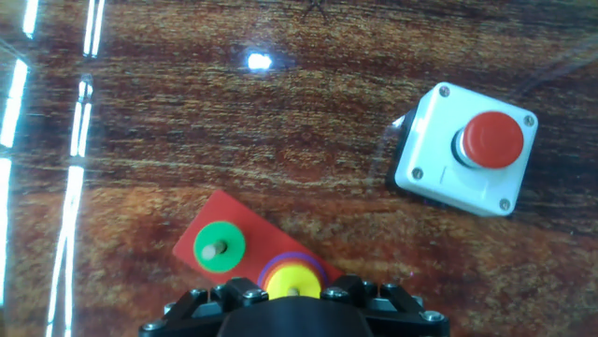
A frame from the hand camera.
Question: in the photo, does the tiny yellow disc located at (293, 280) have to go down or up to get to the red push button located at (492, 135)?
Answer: up

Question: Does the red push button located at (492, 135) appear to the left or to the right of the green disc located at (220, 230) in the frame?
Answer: right

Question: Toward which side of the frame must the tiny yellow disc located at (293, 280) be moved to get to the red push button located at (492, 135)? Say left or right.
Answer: right

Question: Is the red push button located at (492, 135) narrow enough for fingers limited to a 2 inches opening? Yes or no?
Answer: yes

